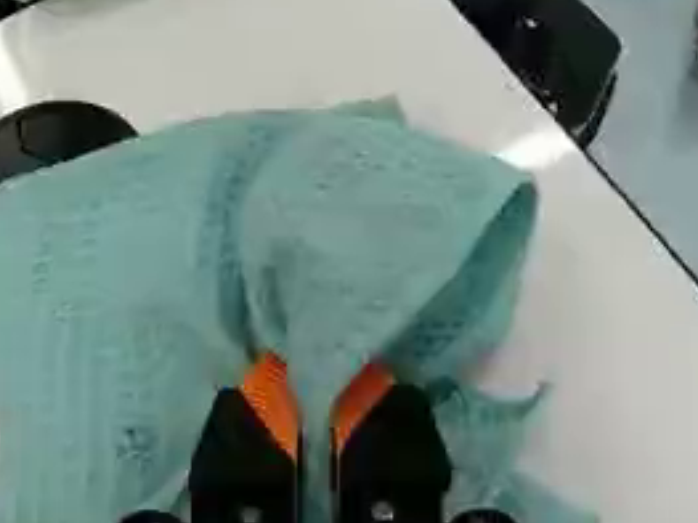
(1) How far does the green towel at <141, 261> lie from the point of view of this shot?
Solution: Looks like 19.1 cm.
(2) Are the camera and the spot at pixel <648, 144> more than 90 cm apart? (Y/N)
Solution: Y
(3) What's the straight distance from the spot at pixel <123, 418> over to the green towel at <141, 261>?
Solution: It's about 4.7 cm.
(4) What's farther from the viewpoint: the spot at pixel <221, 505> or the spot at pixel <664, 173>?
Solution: the spot at pixel <664, 173>
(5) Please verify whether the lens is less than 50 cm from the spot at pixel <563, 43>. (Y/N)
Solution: N
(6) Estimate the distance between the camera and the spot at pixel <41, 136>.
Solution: The spot at pixel <41, 136> sits about 25.6 cm away.
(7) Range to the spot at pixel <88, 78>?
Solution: 26.7 cm or so.
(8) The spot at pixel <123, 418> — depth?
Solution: 18.3 cm, roughly.
